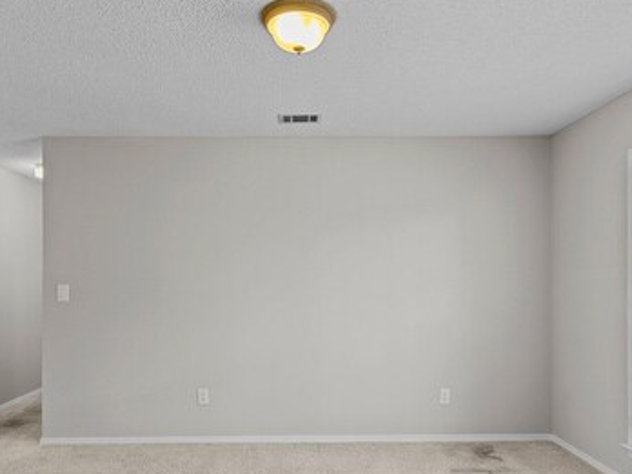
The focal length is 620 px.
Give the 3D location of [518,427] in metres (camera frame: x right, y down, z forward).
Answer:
(1.65, 1.56, 5.02)

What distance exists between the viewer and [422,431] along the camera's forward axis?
16.4ft

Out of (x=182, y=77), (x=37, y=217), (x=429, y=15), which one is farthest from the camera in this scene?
(x=37, y=217)

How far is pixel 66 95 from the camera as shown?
393 cm

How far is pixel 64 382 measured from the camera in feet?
16.0

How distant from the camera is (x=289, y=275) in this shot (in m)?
5.04

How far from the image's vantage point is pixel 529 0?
269cm

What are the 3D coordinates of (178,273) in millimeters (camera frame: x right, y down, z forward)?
(-1117, 300, 5002)

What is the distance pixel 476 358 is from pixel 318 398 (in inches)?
52.4

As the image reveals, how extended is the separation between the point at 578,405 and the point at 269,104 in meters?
3.11

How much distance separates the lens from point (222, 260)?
503 centimetres

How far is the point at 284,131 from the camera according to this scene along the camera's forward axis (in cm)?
489

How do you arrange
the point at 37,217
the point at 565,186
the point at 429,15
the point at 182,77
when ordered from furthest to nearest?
1. the point at 37,217
2. the point at 565,186
3. the point at 182,77
4. the point at 429,15

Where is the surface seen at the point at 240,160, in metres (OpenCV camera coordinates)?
(-0.62, -0.61, 5.09)

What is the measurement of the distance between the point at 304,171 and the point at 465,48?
212cm

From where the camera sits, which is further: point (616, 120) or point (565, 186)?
point (565, 186)

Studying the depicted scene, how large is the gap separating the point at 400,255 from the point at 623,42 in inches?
93.2

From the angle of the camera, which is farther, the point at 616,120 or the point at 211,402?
the point at 211,402

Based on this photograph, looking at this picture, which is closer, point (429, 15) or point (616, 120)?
point (429, 15)

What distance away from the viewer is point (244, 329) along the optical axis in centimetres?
500

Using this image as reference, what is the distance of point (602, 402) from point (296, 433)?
2.28 m

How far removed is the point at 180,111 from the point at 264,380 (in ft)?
7.19

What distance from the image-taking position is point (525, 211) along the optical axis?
16.8 ft
